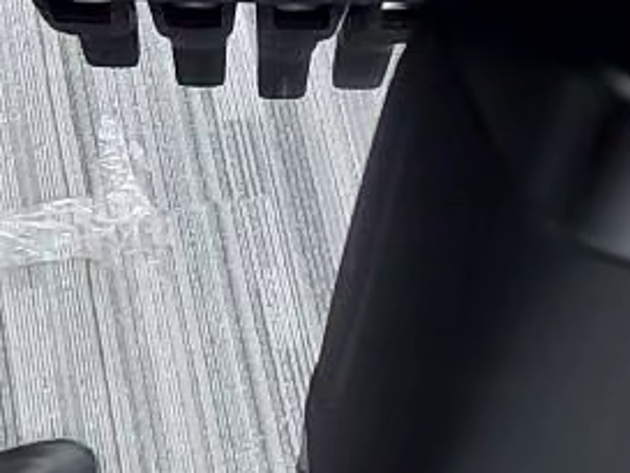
### What is the direct line distance between the spot at pixel (229,162) and the spot at pixel (504,317) in mm?
Roughly 615 mm

### What is the direct line distance between the spot at pixel (506,291) and the spot at pixel (266,305) in mm?
Roughly 605 mm

### What is the direct line distance between the spot at pixel (296,194) and the spot at pixel (31,183) in mm?
Roughly 246 mm

